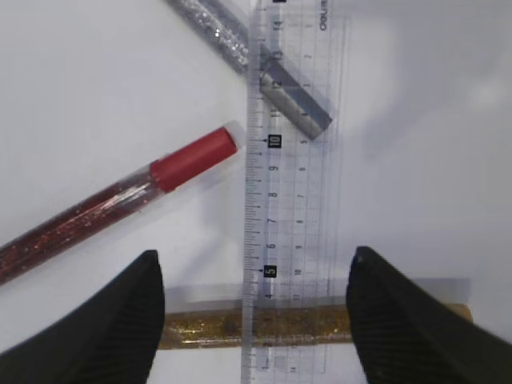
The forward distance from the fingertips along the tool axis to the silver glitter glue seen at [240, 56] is 5.0 cm.
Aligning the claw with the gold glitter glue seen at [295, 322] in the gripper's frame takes 1.7 cm to the right and 4.5 cm down.
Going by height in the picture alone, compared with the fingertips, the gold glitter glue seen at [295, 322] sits lower.
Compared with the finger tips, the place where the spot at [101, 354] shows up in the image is lower.
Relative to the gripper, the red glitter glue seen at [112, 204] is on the left.
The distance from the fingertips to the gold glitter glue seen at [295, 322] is 5.2 cm.
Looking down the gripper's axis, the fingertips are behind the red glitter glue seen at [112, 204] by 3.7 cm.
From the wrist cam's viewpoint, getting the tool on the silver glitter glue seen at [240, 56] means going up.
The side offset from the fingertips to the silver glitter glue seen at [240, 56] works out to 0.4 cm to the left.
